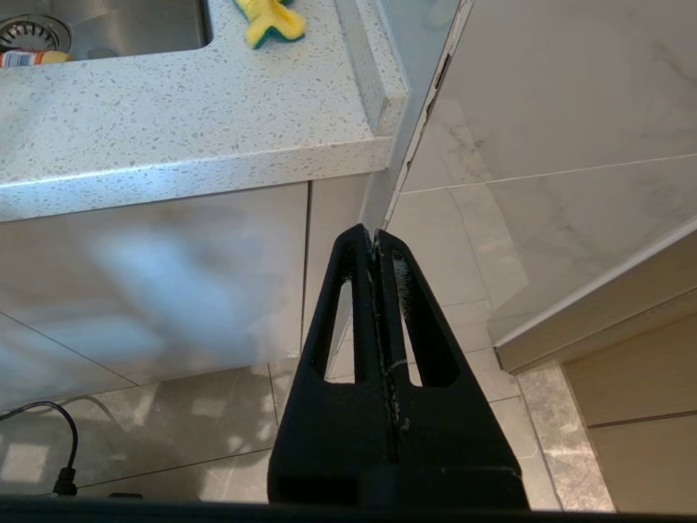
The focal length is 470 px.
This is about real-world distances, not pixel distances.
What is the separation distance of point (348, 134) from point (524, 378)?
3.238ft

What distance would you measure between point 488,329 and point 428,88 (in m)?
0.775

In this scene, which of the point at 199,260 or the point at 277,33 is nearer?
the point at 277,33

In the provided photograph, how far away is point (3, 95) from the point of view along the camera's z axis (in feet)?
1.026

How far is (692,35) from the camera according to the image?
278 mm

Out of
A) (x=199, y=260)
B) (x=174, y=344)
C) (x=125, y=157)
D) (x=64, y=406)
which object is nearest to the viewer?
(x=125, y=157)

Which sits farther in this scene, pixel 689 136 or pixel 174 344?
pixel 174 344

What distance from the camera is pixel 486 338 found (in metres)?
1.045

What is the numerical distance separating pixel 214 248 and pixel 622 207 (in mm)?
425

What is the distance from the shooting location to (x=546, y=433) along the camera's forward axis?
1.120m

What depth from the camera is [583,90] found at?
304 mm

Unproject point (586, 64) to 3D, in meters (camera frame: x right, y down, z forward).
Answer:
(0.139, -0.116, 0.282)

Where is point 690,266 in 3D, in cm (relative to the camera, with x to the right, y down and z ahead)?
(43.7, 0.6, 61.9)

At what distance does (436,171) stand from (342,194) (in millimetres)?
99

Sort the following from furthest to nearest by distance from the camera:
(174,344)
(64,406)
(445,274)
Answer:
(64,406), (174,344), (445,274)

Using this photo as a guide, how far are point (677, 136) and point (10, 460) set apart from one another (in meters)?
1.308

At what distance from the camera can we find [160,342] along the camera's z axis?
0.733 m

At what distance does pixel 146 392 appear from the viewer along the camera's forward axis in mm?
1040

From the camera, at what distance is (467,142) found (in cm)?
33.1

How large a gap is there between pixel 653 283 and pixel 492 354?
523mm

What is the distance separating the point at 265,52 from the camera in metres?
0.353

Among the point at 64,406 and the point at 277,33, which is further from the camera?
the point at 64,406

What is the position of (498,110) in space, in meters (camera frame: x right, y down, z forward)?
(0.095, -0.096, 0.304)
